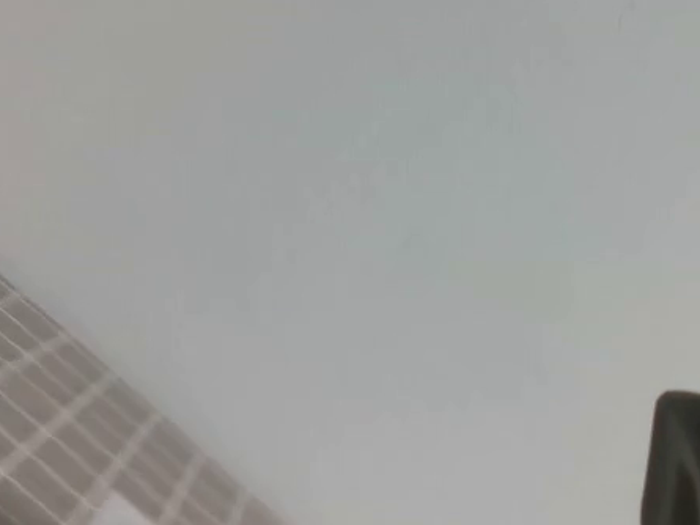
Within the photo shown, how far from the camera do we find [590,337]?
727 millimetres

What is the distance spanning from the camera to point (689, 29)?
647 mm

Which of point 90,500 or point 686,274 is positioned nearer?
point 90,500

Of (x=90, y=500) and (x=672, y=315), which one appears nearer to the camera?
(x=90, y=500)

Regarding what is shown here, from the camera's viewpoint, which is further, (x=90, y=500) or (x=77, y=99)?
(x=77, y=99)

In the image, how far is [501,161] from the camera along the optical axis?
68.8cm

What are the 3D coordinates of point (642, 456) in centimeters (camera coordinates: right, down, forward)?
(23.2, 15.4, 75.7)

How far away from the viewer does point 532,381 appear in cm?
74.5

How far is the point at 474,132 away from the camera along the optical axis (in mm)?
684

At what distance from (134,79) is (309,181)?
0.148 m

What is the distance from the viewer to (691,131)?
66.7cm

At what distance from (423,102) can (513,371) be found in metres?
0.223

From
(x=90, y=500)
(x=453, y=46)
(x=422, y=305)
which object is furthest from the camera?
(x=422, y=305)

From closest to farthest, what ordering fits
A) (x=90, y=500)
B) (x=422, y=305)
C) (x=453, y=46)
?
(x=90, y=500), (x=453, y=46), (x=422, y=305)

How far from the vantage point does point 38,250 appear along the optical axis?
75.1 cm

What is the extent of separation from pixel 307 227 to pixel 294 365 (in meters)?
0.115

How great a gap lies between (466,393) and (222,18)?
34.1cm

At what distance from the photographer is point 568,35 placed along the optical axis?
657mm

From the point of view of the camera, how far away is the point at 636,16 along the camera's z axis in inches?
25.53

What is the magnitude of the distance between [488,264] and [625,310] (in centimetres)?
10.8

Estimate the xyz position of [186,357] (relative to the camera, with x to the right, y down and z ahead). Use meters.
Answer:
(-0.131, 0.076, 0.764)

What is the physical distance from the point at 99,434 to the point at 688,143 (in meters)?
0.457

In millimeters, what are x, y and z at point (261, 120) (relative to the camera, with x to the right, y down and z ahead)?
(-65, -105, 701)
